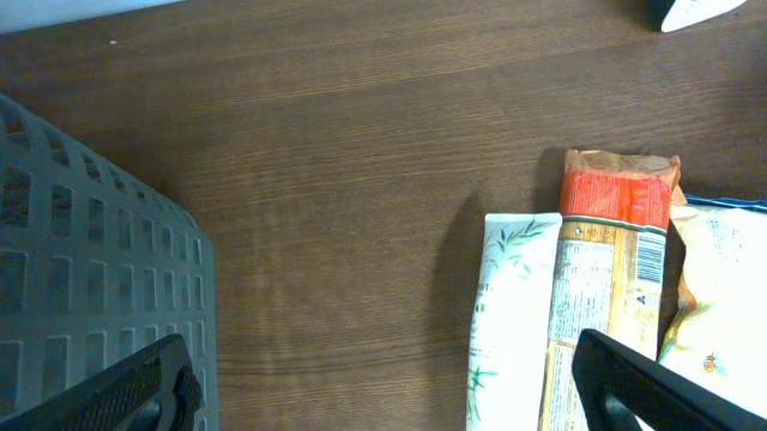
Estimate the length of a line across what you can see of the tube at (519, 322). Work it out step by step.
True size ≈ 5.6 cm
Edge pixels: (473, 317), (547, 325)
Size in pixels = √((547 − 473)² + (325 − 317)²) = 74 px
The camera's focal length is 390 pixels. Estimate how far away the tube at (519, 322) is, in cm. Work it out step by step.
Distance = focal length × true size ÷ size in pixels = 390 × 5.6 ÷ 74 = 29.5 cm
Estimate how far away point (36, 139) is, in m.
0.18
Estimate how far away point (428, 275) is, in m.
0.35
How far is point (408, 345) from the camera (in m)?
0.34
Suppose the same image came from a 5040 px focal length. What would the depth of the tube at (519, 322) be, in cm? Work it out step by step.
Distance = focal length × true size ÷ size in pixels = 5040 × 5.6 ÷ 74 = 381.4 cm
